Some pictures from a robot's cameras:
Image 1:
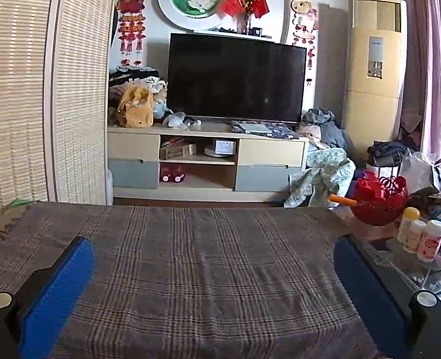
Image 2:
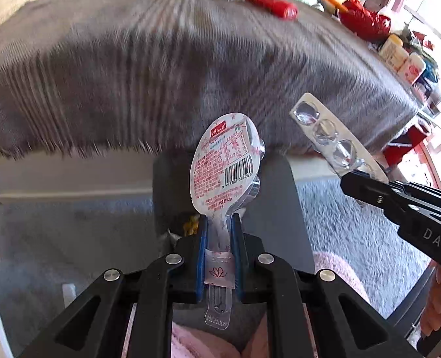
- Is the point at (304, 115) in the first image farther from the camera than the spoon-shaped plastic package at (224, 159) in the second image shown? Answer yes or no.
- Yes.
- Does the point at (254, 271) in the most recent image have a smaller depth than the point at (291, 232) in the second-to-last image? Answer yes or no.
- Yes.
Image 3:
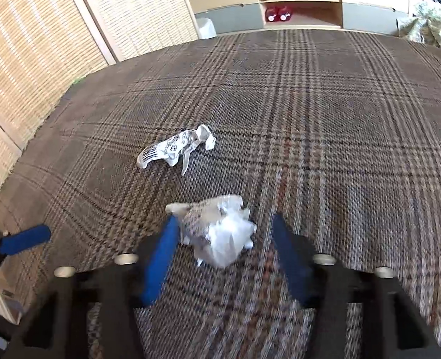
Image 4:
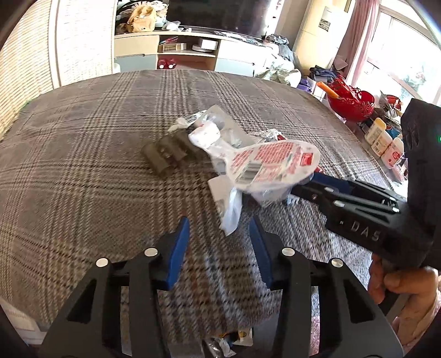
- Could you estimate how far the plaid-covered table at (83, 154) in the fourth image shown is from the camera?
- 0.5 feet.
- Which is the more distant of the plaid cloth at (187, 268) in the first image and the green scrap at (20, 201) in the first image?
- The green scrap.
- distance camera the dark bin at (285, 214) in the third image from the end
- 0.8 feet.
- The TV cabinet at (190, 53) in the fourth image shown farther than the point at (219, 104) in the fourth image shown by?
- 2.8 feet.
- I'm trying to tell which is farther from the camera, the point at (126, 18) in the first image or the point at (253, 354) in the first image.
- The point at (126, 18) in the first image.
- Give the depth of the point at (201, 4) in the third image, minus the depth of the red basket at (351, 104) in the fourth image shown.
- 2.1 feet.
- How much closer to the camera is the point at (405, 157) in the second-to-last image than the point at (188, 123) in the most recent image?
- 0.2 feet.
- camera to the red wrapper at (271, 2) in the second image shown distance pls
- 0.6 feet.
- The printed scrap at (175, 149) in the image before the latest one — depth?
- 0.6 feet.
